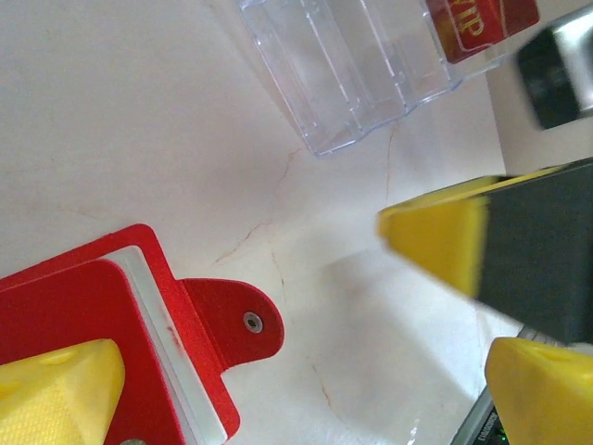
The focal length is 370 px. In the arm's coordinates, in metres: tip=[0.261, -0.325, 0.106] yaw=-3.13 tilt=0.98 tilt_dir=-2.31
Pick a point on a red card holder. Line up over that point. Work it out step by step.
Red card holder: pixel (180, 333)
Going straight down, the gripper lands at: (169, 337)
Offset right in the picture ≈ 0.005 m
Offset up in the picture ≈ 0.001 m
Picture right, in the arm's axes = (cos(yaw), sin(yaw)) = (cos(-3.13), sin(-3.13)) = (-1.000, -0.012)
Picture up, in the arm's axes = (-sin(yaw), cos(yaw)) = (0.012, -1.000)
Move = offset right * picture right + offset up * picture up = 0.005 * (-1.000, -0.012) + 0.001 * (0.012, -1.000) = (-0.005, -0.001) m
New position = tip + move = (0.261, -0.325) + (-0.005, -0.001) = (0.256, -0.326) m
Length of the move = sqrt((-0.005)^2 + (-0.001)^2) = 0.005 m
Lined up already (within 0.02 m)? 0.005 < 0.02, so yes
